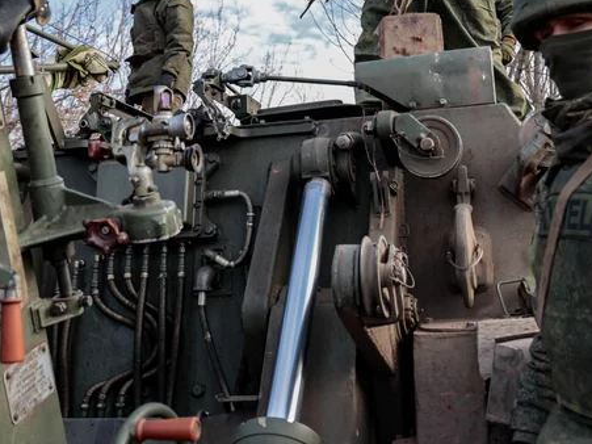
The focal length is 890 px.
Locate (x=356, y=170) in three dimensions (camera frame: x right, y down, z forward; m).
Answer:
(0.27, -0.23, 3.98)

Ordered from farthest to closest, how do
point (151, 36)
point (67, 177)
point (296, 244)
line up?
point (151, 36) > point (67, 177) > point (296, 244)

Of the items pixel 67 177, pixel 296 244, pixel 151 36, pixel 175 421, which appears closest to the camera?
pixel 175 421

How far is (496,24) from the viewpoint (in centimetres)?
566

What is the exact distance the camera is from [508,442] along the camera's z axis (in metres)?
3.14

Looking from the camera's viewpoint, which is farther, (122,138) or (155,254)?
(155,254)

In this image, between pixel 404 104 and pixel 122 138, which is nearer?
pixel 122 138

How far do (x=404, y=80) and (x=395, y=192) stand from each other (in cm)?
56

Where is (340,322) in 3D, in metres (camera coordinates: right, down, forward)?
(0.18, 0.39, 3.52)

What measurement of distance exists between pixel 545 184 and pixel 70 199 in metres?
1.39

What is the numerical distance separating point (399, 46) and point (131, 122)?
215 cm

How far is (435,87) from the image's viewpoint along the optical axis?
13.3 feet

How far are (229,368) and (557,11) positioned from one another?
2.42 meters

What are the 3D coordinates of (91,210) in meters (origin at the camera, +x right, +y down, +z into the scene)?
(-0.59, -0.03, 2.61)

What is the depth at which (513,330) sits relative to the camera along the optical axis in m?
3.35

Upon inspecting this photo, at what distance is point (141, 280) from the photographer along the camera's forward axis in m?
4.20

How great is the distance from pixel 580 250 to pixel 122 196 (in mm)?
2754

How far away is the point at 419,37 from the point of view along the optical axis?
4487mm

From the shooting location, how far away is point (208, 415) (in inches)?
152

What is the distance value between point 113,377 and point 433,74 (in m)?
2.00

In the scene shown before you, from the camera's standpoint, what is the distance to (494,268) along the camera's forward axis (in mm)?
3879

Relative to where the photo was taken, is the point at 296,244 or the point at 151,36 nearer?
the point at 296,244

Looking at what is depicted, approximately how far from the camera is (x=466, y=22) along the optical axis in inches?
219
